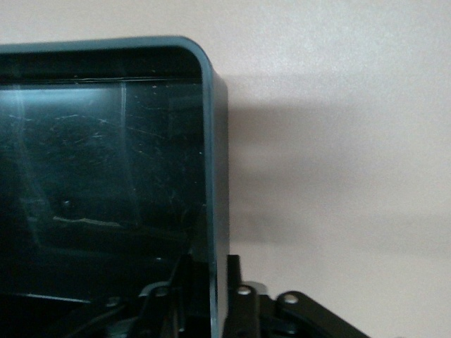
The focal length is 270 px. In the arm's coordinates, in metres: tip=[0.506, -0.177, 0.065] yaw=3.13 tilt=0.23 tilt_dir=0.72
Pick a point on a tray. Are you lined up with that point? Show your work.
Tray: at (106, 176)
Going straight down, the gripper lands at: (229, 215)
Error right in the picture ~ -0.105 m
Error up in the picture ~ 0.035 m
Picture right, in the arm's axes = (cos(yaw), sin(yaw)) = (cos(3.13), sin(3.13)) = (-1.000, 0.012)
Picture up, in the arm's axes = (-sin(yaw), cos(yaw)) = (-0.012, -1.000)
Move = error right * picture right + error up * picture up = -0.105 * (-1.000, 0.012) + 0.035 * (-0.012, -1.000) = (0.105, -0.036) m
Target = tip + move = (0.506, -0.177) + (0.105, -0.036) = (0.611, -0.213) m
Length of the move = sqrt(0.105**2 + (-0.036)**2) = 0.111 m
Lined up (within 0.02 m)? 0.111 >= 0.02, so no
